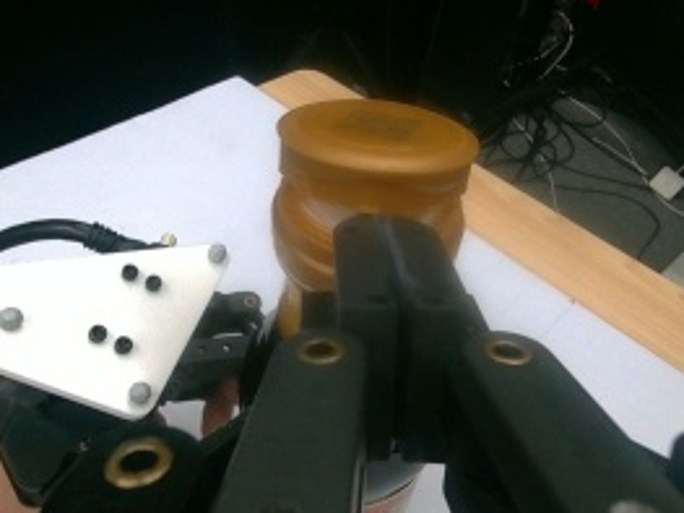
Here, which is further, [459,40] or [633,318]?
[459,40]

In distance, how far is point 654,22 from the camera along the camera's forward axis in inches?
63.31

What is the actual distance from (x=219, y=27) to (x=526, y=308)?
2.896ft

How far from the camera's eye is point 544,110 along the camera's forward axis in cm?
187.7

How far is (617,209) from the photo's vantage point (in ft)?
5.144

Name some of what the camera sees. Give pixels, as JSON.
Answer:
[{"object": "cap", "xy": [375, 160]}]

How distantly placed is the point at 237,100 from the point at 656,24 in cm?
153.5

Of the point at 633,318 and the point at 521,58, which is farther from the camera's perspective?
the point at 521,58

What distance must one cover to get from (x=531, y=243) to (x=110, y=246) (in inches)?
14.69

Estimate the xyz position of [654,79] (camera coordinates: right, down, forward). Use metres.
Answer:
(0.922, -0.523, 1.663)

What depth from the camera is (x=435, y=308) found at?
78 millimetres

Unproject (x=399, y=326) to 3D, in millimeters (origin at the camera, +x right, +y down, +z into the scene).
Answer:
(8, 10, 81)

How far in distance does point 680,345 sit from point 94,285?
0.409 m

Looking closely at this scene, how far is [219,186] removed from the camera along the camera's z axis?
46.8 centimetres

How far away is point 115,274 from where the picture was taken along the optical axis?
155 millimetres

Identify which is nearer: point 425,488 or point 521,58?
point 425,488

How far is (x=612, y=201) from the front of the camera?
158.9cm

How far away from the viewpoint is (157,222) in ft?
1.420
